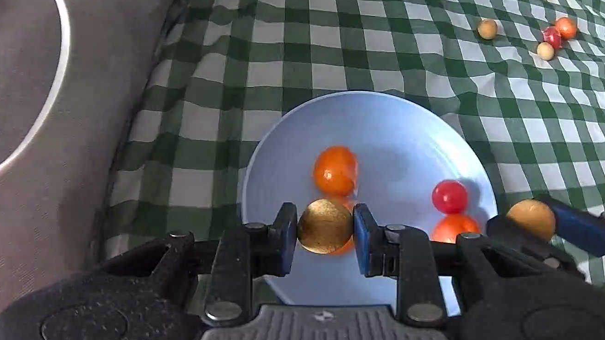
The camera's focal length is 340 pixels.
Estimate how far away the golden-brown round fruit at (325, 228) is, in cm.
14.2
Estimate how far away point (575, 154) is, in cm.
31.8
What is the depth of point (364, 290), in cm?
21.3
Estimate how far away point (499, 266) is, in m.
0.08
